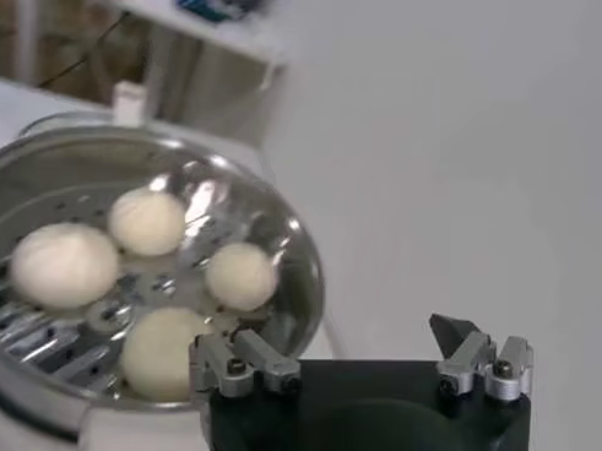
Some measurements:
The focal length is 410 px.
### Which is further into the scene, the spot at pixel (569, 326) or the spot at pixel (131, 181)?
the spot at pixel (131, 181)

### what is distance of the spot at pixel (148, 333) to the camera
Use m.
0.339 m

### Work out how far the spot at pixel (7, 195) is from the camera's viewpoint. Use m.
0.370 m

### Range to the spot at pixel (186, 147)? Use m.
0.468 m

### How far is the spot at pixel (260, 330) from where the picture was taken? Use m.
0.418 m

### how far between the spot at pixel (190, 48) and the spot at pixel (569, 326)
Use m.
1.523 m

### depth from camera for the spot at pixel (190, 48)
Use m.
1.522 m

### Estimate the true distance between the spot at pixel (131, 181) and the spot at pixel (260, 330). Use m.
0.221 m

